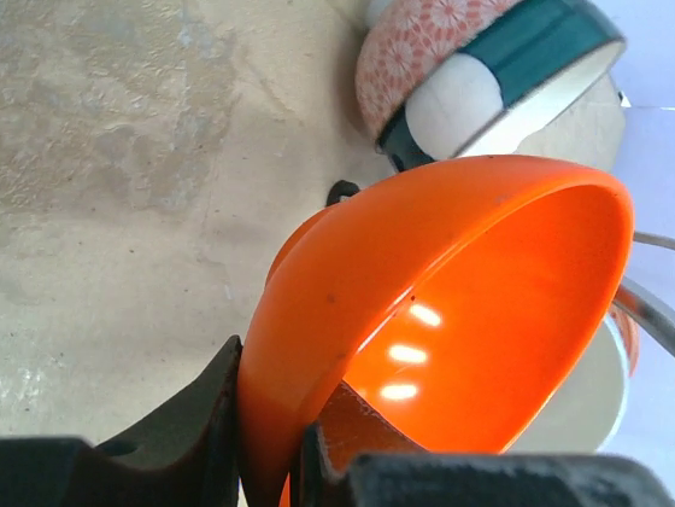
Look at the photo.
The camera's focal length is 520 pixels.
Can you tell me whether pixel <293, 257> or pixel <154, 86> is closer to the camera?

pixel <293, 257>

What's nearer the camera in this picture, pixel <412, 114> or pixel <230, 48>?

pixel <230, 48>

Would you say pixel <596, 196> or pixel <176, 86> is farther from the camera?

pixel <176, 86>

